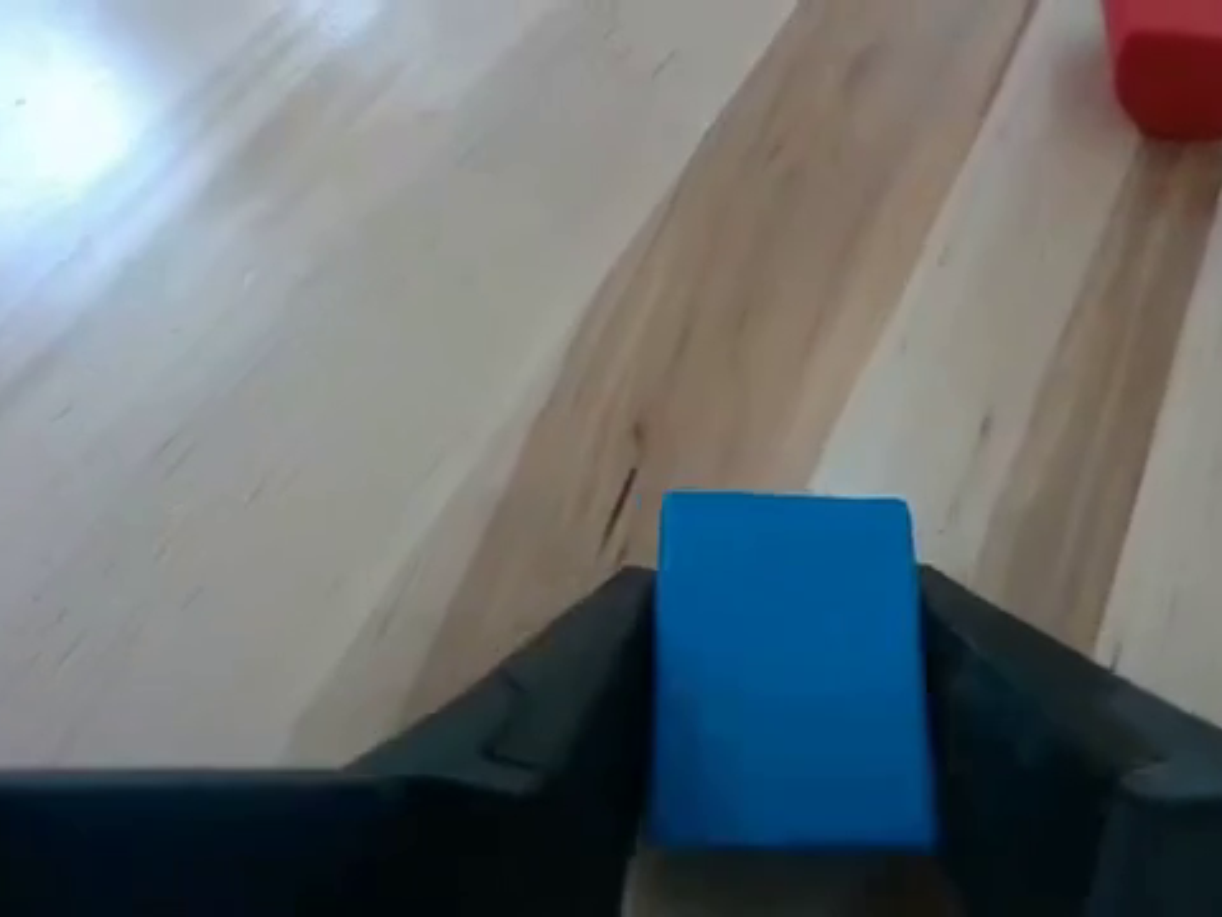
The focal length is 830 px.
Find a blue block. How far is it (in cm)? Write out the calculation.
Pixel: (790, 668)
Opposite edges: (791, 846), (799, 495)
Apparent size = sqrt((799 - 791)**2 + (846 - 495)**2) = 351 px
Real size ~ 3.8 cm
Depth = focal length * real size / apparent size = 830 * 3.8 / 351 = 9.0 cm
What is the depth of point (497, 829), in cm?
4.8
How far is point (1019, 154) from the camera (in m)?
0.148
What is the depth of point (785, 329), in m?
0.128
